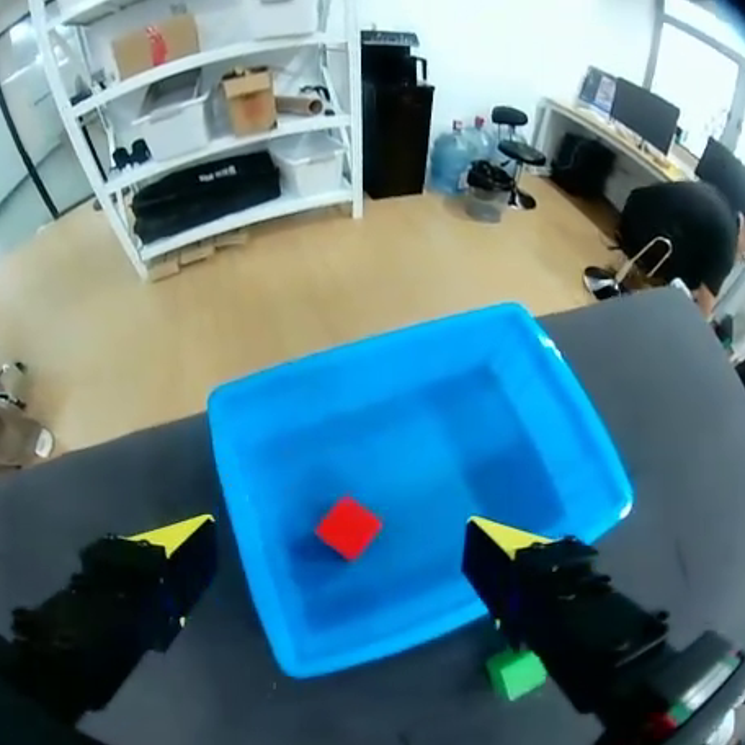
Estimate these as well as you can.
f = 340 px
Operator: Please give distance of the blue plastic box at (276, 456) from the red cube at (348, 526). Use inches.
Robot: 3.0 inches
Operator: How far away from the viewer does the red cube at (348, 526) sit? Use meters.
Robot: 0.191 meters
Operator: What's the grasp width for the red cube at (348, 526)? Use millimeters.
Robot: 31 millimeters
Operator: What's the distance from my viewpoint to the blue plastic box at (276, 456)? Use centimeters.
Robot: 23.9 centimeters
